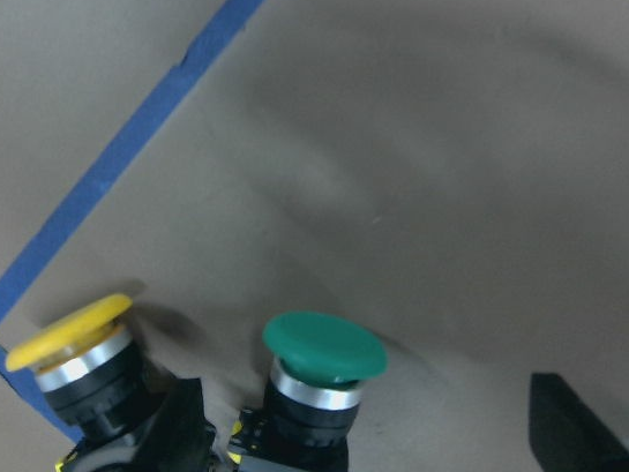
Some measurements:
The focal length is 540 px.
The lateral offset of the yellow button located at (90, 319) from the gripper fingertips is 8 centimeters to the left.
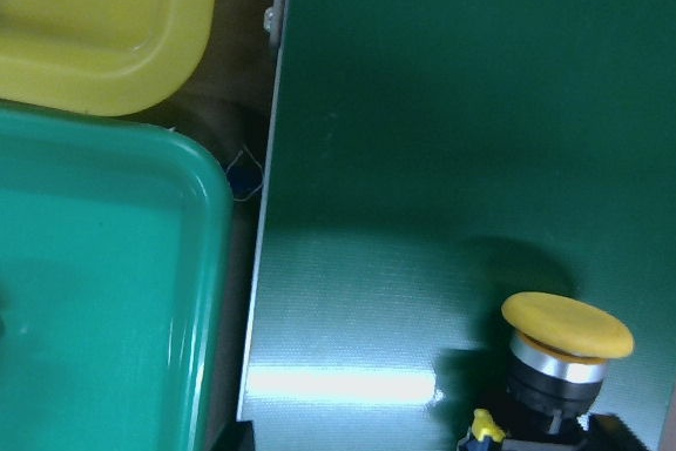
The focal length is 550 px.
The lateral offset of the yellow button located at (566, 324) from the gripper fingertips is 4 centimeters to the right.
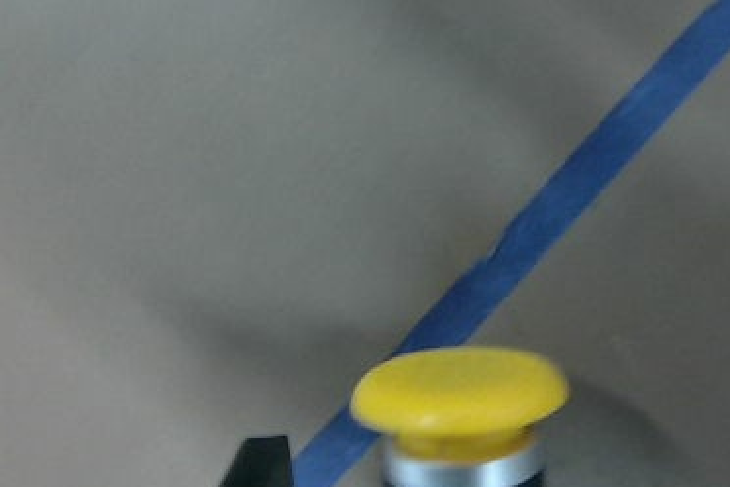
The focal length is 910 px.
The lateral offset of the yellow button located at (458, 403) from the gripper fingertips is 2 centimeters to the left.
